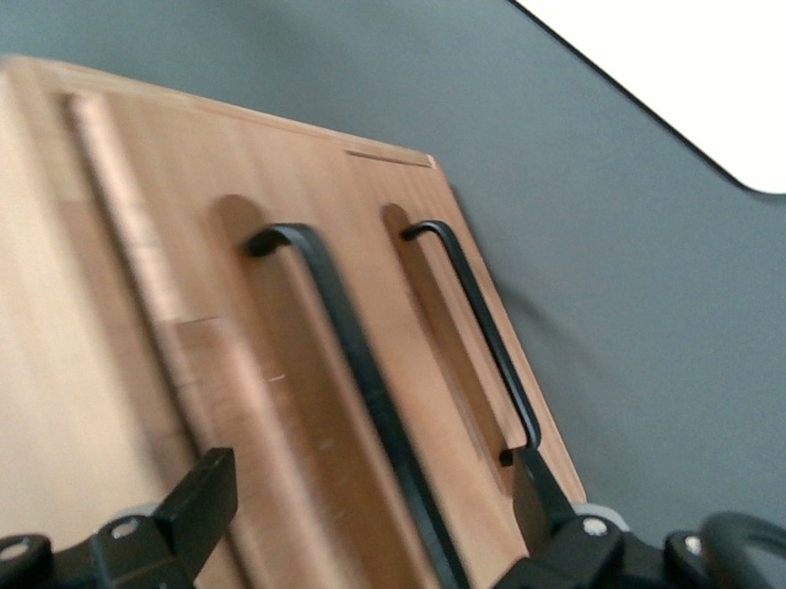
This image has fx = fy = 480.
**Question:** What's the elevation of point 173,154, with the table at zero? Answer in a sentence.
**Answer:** Its height is 29.2 cm.

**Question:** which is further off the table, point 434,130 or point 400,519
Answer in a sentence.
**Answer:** Point 400,519 is higher.

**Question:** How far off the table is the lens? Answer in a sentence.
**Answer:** It's 41.3 cm up.

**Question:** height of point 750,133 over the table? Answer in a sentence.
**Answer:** Its height is 0.0 cm.

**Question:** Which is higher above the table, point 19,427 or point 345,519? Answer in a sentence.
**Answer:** It's point 19,427.

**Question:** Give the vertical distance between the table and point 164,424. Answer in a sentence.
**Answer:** It's 33.1 cm up.

